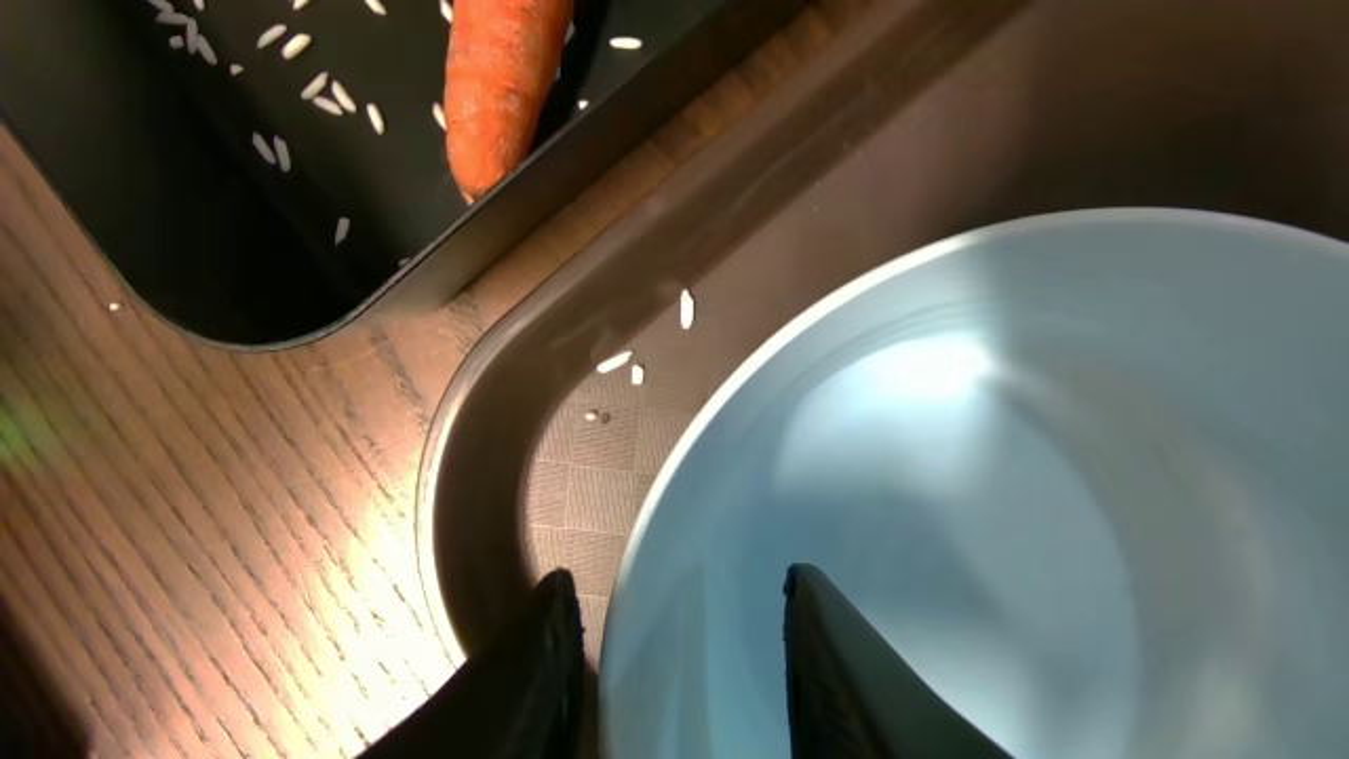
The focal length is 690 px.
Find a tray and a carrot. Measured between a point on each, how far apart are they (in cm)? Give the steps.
Tray: at (133, 117), depth ≈ 12.6 cm
Carrot: at (521, 49), depth ≈ 11.5 cm
Offset in the image plane ≈ 7.5 cm
Depth offset = 12.6 - 11.5 = 1.1 cm
Total distance = √(offset in the image plane² + depth offset²) = √(7.5² + 1.1²) = 7.6 cm
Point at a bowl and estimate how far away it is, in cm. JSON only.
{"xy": [1027, 435], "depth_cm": 11.6}
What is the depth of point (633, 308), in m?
0.13
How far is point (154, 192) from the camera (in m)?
0.12
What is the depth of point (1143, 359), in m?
0.10
